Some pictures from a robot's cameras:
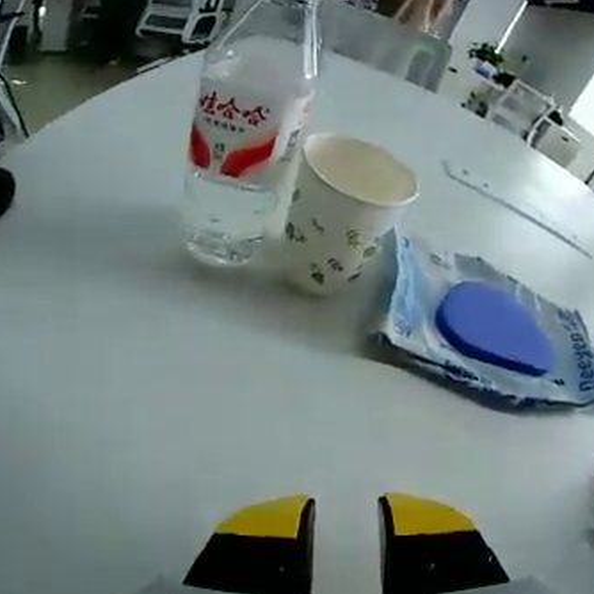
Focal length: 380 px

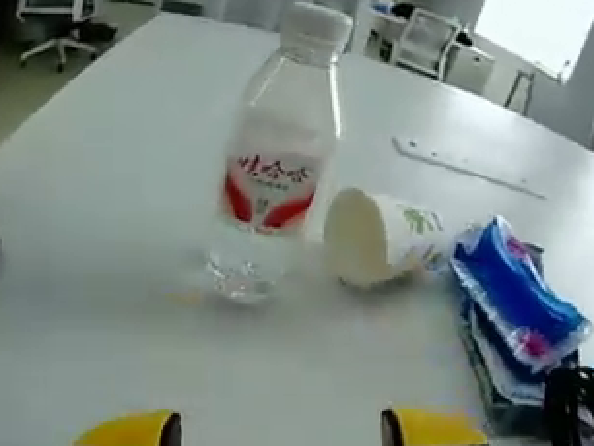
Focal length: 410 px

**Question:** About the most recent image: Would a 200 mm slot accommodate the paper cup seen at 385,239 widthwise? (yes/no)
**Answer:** yes

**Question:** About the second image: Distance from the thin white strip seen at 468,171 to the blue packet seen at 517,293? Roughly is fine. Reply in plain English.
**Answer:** My estimate is 309 mm.

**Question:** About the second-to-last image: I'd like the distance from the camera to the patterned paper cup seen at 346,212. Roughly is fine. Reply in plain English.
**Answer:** Close to 170 mm.

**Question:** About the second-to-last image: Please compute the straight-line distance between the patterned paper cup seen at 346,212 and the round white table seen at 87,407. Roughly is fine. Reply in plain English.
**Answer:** ~150 mm

